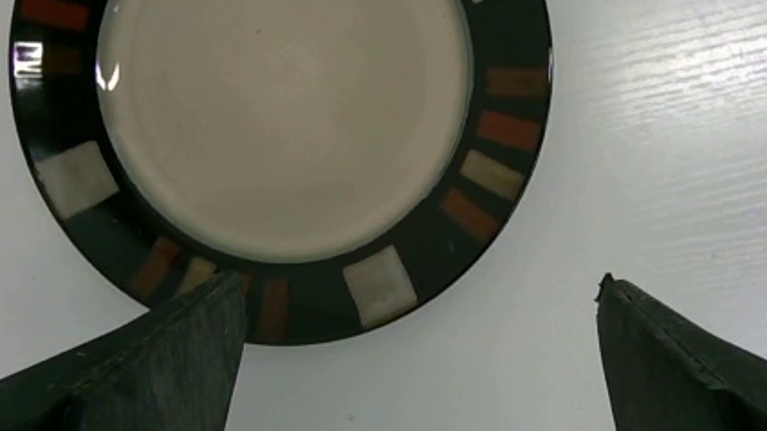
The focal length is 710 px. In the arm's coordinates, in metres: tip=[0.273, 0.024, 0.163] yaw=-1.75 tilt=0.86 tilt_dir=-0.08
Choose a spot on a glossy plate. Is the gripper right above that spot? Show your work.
Glossy plate: at (278, 42)
Where the gripper would land: (472, 245)
Gap right in the image ≈ -0.084 m
Gap up in the image ≈ 0.086 m
Image right, in the arm's axes = (cos(yaw), sin(yaw)) = (cos(-1.75), sin(-1.75)) = (-0.178, -0.984)
Image up, in the arm's axes = (-sin(yaw), cos(yaw)) = (0.984, -0.178)
Move = gap right * image right + gap up * image up = -0.084 * (-0.178, -0.984) + 0.086 * (0.984, -0.178) = (0.100, 0.067) m
Goal = tip + move = (0.273, 0.024) + (0.100, 0.067) = (0.373, 0.091) m
Distance to move = sqrt(0.100^2 + 0.067^2) = 0.120 m
Lined up (within 0.02 m)? 0.120 >= 0.02, so no
